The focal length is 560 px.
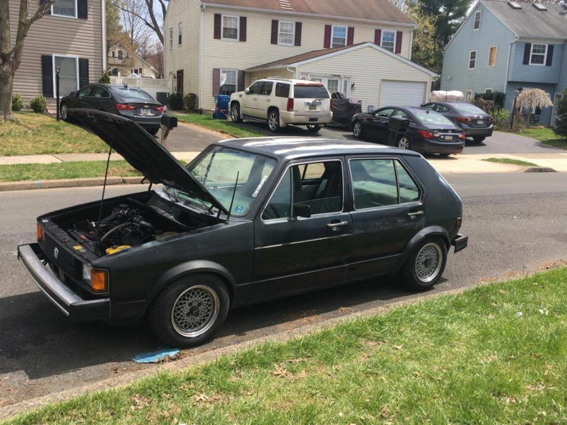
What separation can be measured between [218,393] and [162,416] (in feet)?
1.33

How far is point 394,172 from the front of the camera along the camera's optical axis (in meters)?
5.77

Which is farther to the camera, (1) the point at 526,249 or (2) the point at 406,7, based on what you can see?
(2) the point at 406,7

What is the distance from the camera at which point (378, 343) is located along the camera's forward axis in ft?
14.0

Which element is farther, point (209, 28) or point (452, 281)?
point (209, 28)

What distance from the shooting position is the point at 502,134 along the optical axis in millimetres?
28204

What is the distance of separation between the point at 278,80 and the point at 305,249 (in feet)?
56.1

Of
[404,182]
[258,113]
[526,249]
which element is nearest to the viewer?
[404,182]

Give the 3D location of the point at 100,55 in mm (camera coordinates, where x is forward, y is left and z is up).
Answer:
(24053, 7918, 6813)

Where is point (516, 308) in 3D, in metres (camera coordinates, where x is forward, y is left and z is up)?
(5.05, -2.08, -0.86)

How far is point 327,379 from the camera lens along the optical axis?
3.63 m

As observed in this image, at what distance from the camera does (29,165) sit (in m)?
12.3

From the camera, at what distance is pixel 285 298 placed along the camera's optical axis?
5.50 m

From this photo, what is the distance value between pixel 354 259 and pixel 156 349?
203cm

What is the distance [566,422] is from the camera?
318 centimetres

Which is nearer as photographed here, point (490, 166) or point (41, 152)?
point (41, 152)

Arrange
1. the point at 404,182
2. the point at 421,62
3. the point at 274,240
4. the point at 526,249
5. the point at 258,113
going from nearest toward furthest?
1. the point at 274,240
2. the point at 404,182
3. the point at 526,249
4. the point at 258,113
5. the point at 421,62

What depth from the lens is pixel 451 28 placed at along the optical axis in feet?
171

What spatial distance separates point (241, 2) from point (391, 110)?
44.2 ft

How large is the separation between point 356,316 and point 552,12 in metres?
43.5

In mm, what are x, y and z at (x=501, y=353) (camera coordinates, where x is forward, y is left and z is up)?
(4074, -1571, -1017)

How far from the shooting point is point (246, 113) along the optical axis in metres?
23.6

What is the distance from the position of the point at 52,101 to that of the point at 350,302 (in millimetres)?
21330
